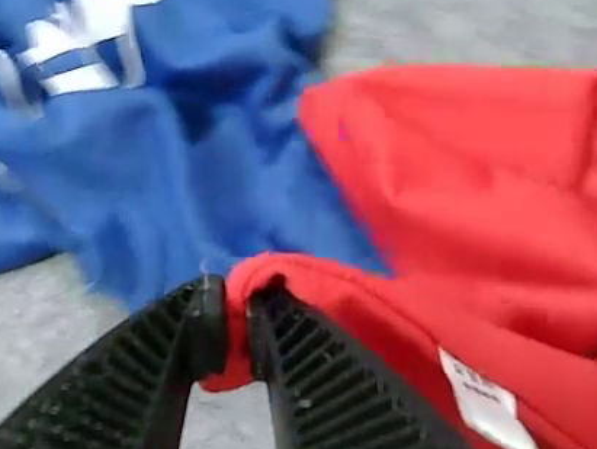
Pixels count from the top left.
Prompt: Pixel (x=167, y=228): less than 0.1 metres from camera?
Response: No

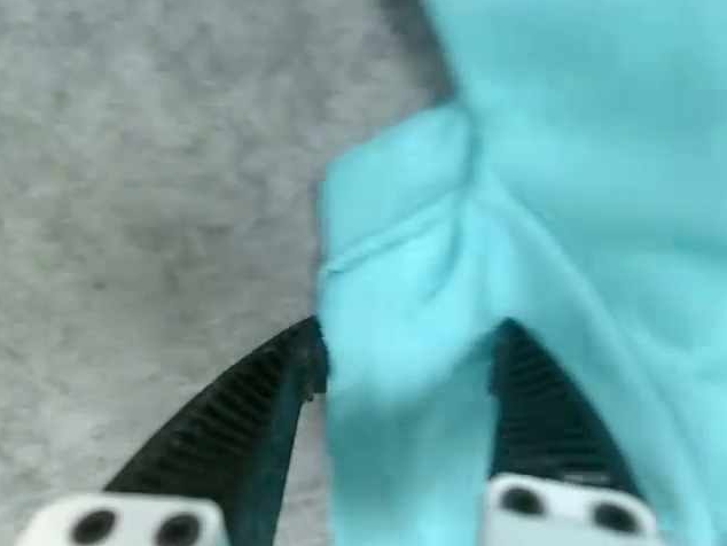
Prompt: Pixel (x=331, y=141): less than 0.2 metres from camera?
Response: Yes

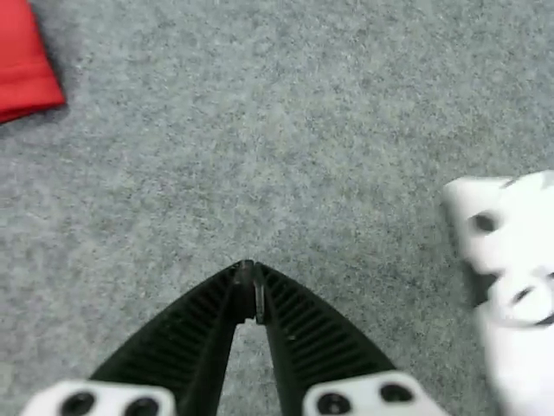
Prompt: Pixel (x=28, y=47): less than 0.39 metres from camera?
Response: Yes

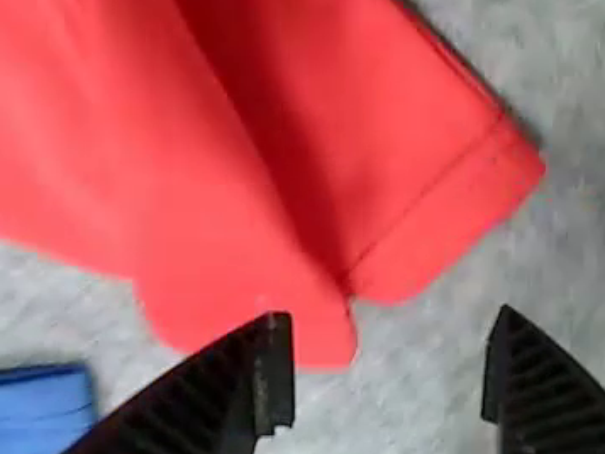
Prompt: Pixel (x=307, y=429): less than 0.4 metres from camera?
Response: Yes

